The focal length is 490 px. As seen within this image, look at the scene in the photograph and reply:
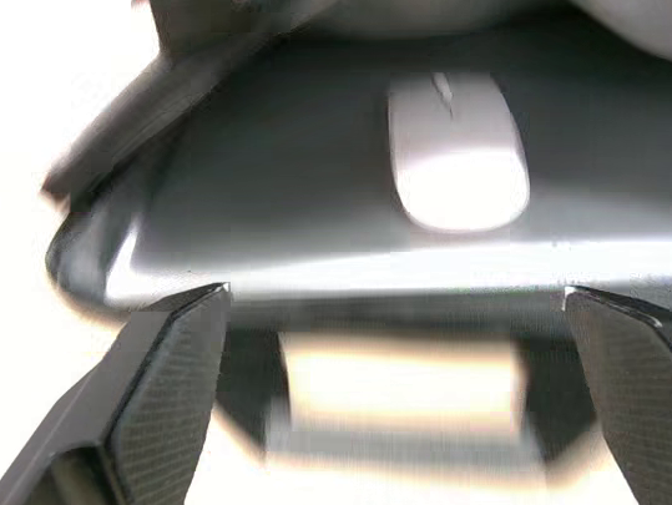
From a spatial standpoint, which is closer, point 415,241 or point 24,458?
point 24,458

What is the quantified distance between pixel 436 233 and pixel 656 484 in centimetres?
13.0

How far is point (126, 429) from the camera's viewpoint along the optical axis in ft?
0.201

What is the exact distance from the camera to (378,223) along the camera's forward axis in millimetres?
205

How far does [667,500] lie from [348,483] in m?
0.120

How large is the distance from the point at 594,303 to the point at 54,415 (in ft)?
0.298

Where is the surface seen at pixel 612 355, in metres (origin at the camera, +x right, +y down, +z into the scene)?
(0.049, 0.018, 0.084)

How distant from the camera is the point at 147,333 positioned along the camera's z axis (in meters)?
0.075

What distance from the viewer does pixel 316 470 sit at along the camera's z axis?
176 mm

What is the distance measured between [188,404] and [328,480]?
11.2 cm

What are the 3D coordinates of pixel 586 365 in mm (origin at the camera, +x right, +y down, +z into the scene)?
(49, 22, 94)

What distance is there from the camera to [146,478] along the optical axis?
0.212ft

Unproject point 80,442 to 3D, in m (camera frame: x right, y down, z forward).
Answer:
(-0.030, 0.022, 0.057)

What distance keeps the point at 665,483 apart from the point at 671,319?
2.4cm

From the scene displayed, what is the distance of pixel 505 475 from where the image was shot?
16.1 cm

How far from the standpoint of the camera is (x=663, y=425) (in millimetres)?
70

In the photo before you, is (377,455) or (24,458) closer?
(24,458)

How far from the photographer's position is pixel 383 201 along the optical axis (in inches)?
8.46

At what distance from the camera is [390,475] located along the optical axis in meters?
0.170

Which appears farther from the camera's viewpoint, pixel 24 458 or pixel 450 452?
pixel 450 452

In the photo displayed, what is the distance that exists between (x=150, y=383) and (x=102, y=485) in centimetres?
1.3
